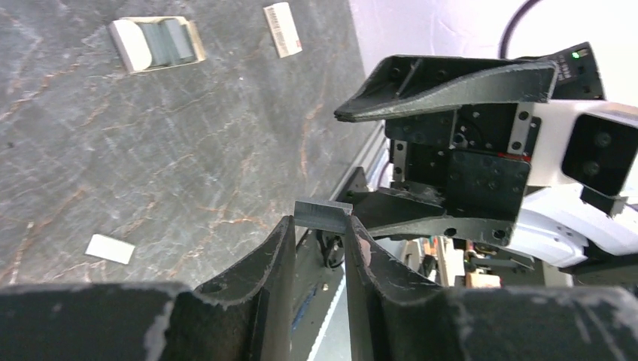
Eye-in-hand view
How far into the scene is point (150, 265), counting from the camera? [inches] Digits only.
8.6

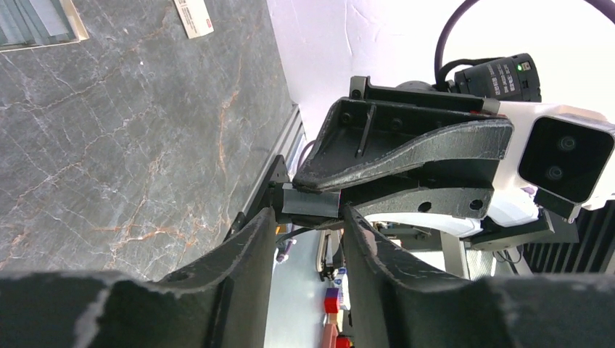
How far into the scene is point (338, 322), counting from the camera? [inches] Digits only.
31.9

